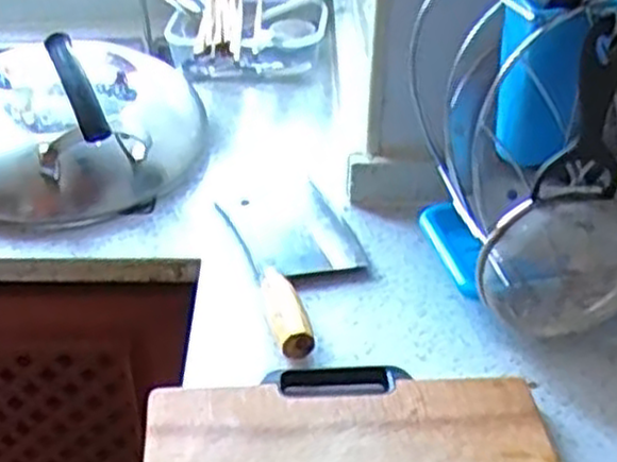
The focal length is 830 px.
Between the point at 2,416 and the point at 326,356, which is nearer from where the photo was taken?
the point at 326,356

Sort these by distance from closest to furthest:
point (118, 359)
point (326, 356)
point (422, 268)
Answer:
point (326, 356) < point (422, 268) < point (118, 359)

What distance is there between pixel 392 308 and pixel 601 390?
6.74 inches

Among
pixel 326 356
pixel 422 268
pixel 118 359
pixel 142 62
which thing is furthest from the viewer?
pixel 142 62

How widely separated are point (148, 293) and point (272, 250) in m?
0.128

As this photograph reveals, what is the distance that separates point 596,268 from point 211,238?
0.330 metres

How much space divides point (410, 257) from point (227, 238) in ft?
0.552

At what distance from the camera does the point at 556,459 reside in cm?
57.5

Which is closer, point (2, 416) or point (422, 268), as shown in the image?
point (422, 268)

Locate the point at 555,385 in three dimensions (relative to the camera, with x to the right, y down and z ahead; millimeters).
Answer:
(186, 118, 656)

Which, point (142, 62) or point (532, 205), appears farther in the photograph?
point (142, 62)

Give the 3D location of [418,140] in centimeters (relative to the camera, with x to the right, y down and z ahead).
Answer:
(10.1, -8.4, 80.5)

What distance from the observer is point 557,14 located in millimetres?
566

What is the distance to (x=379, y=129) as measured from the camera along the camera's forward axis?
0.814 m

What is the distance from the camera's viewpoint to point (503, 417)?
0.601m

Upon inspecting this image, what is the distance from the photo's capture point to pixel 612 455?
0.606 meters

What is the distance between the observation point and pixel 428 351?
2.249 feet

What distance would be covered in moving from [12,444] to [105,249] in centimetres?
31.6

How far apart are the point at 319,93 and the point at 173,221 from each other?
0.319 metres

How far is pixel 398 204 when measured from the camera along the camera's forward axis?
2.697 ft

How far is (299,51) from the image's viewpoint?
1.076 m

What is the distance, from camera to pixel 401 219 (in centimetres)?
82.0

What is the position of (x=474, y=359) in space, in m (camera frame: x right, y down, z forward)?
(0.131, 0.103, 0.680)
